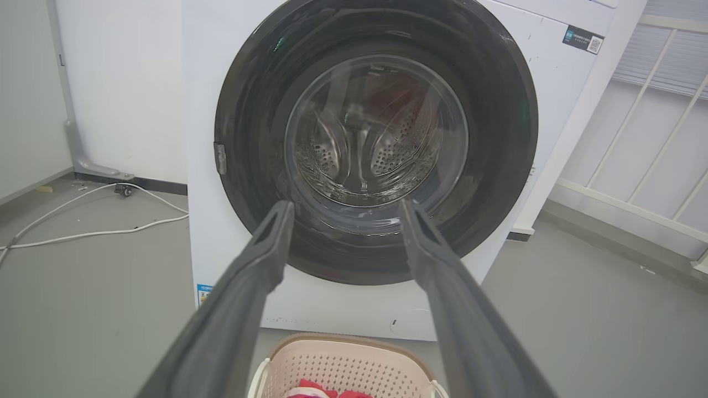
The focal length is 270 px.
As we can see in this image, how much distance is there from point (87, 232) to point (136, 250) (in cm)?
18.7

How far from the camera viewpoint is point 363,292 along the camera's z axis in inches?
23.19

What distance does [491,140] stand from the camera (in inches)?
16.55

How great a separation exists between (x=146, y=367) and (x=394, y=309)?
0.526 metres

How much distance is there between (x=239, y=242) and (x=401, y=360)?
378 mm

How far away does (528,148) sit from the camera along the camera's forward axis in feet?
1.348

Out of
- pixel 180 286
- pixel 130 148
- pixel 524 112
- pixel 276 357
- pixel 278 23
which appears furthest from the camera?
pixel 130 148

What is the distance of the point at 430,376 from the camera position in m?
0.466

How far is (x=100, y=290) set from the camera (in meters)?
0.660

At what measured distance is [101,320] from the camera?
1.954ft

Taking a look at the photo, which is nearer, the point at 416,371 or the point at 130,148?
the point at 416,371

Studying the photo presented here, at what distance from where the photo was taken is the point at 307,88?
405mm

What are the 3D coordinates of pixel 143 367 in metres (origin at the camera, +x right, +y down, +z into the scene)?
(-0.420, 0.358, 0.530)

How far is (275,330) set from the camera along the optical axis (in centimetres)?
64.8

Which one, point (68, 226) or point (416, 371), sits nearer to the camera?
point (416, 371)

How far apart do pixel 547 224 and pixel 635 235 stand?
1.536ft

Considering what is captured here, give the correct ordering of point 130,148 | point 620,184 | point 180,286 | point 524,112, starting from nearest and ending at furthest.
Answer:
point 524,112 → point 180,286 → point 130,148 → point 620,184

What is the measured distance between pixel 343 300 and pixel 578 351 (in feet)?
2.429

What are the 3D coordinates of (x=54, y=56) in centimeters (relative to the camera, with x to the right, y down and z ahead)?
(-96.7, -44.1, 82.9)

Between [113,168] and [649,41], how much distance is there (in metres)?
2.390

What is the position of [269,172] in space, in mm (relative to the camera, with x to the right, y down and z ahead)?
(-133, -30, 443)

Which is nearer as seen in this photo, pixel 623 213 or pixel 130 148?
pixel 130 148

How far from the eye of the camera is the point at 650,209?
134.6 centimetres
